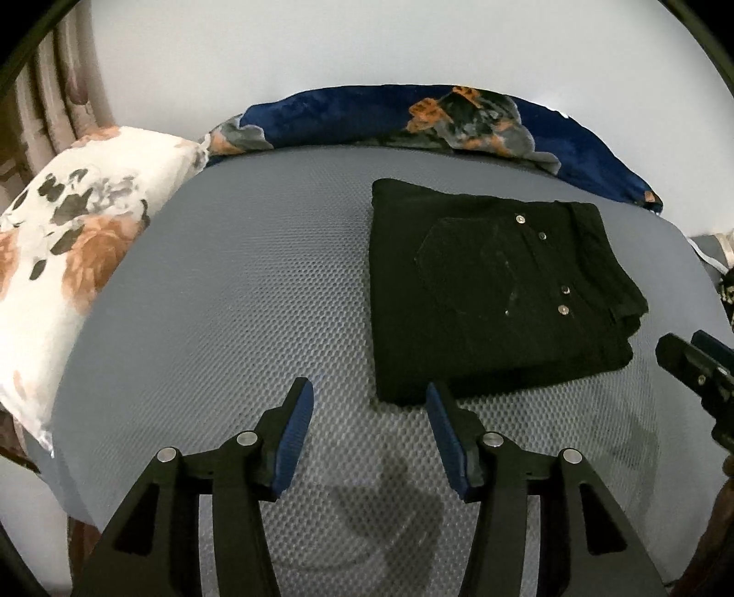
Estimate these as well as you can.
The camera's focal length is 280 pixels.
Question: Locate the blue floral blanket with one point.
Answer: <413, 120>

Question: Which is nearer in depth, the surface at <326, 192> or the surface at <209, 438>? Answer in a sentence.
Answer: The surface at <209, 438> sits closer.

Question: Do you see a grey textured mattress anywhere? Reply YES or NO.
Answer: YES.

Question: Camera distance of the surface at <346, 346>? Tell me briefly.
Answer: 221 mm or so.

